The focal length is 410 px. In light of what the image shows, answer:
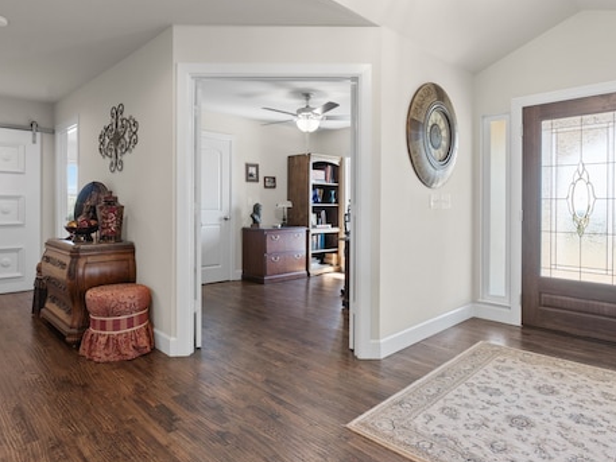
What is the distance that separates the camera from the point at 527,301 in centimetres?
396

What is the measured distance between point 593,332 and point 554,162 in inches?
59.6

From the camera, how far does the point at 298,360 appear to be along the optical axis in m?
3.03

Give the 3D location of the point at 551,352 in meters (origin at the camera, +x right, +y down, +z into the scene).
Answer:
(1.93, 0.96, 3.32)

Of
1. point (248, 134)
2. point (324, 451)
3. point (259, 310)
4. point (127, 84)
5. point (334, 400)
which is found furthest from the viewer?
point (248, 134)

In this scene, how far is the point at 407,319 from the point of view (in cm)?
339

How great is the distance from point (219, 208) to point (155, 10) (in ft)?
12.0

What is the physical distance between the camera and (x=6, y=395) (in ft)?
7.87

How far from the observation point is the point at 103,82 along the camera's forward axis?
4.03 meters

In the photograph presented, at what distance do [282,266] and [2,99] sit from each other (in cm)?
427

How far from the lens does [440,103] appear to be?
12.0 ft

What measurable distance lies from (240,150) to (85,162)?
2.48m

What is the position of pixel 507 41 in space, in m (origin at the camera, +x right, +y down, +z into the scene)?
(1.80, -1.72, 3.76)

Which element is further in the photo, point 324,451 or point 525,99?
point 525,99

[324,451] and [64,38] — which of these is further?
[64,38]

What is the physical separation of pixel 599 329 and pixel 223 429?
3.26m

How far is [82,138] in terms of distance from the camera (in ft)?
14.6

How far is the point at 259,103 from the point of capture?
210 inches

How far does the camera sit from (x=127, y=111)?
359 centimetres

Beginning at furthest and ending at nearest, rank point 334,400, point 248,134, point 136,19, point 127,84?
1. point 248,134
2. point 127,84
3. point 136,19
4. point 334,400

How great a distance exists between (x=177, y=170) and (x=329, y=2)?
1.55m

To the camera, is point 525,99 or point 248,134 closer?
point 525,99

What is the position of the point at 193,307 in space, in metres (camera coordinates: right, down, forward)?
(-0.88, 0.59, 3.14)
